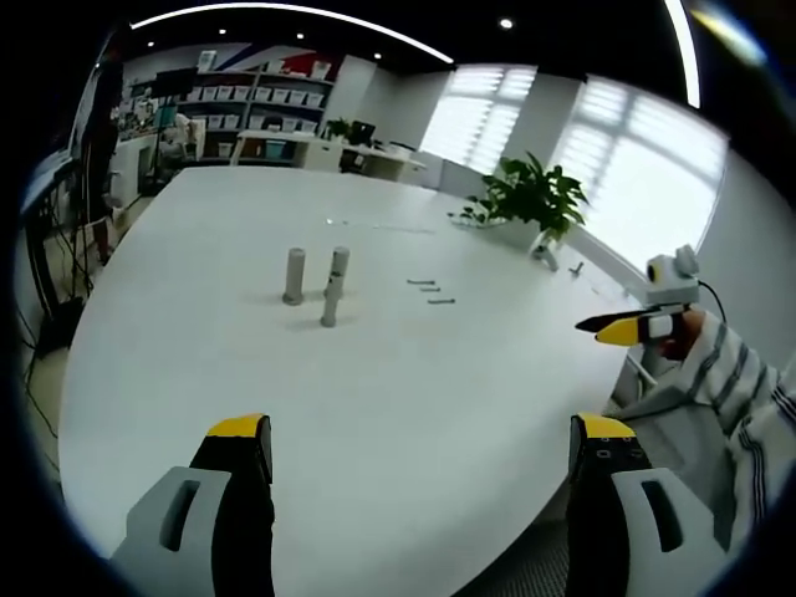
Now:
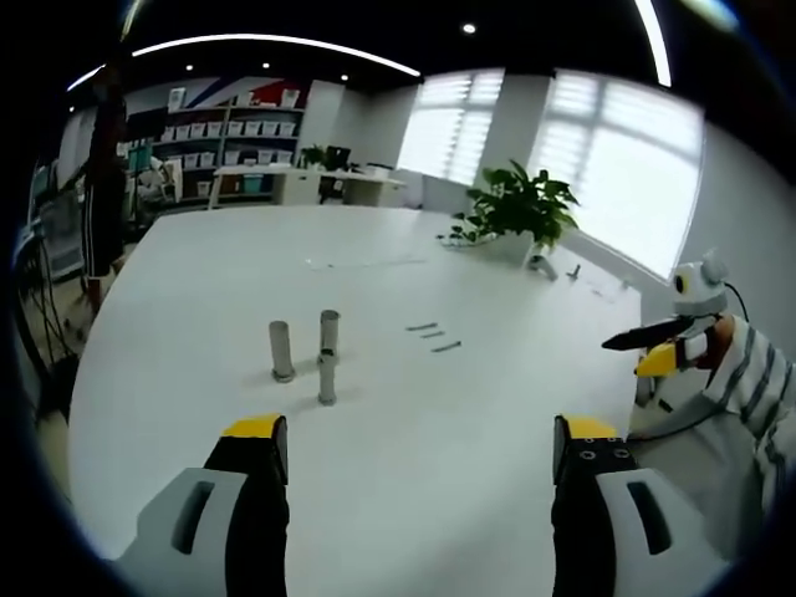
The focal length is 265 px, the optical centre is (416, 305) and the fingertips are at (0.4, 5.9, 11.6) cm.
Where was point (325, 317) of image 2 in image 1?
[337, 251]
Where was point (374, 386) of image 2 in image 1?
[372, 318]
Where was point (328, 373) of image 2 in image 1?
[332, 303]
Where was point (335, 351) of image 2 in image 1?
[342, 280]
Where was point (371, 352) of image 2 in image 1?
[373, 293]
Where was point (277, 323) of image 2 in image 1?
[297, 252]
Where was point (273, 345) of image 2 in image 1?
[288, 270]
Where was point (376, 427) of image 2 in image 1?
[368, 350]
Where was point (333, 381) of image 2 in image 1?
[335, 311]
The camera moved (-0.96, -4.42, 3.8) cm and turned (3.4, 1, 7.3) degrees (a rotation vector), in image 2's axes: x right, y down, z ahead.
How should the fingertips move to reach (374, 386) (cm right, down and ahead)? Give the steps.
In image 1: (372, 318)
Lens distortion: small
Corrected for the turn = (372, 318) rotated by (-3.4, -1, -7.3) degrees = (370, 340)
Shift in y = 340 − 386 = -46 px
Pixels from centre = 340 − 305 = 35 px
Depth = (focal length × move down − pixels from centre × move ahead) ÷ shift = (265 × (-4.42) − 35 × 3.8) ÷ (-46) = (-1171.3 − 133) ÷ (-46) = -1304.3 ÷ (-46) = 28.4 cm
Right of the camera ≈ -4.6 cm
Down from the camera ≈ 9.0 cm
From the fingertips = (right, down, depth) − fingertips = (-4.6, 9.0, 28.4) − (0.4, 5.9, 11.6) = (-5.0, 3.1, 16.8) cm
Between the fingers? no
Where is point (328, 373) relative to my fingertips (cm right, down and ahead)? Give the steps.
In image 1: (332, 303)
Lens distortion: too large to triangulate
Depth ≈ 21.7 cm
Right of the camera ≈ -7.6 cm
Down from the camera ≈ 6.0 cm
From the fingertips = (right, down, depth) − fingertips = (-7.6, 6.0, 21.7) − (0.4, 5.9, 11.6) = (-8.0, 0.1, 10.1) cm
Between the fingers? no
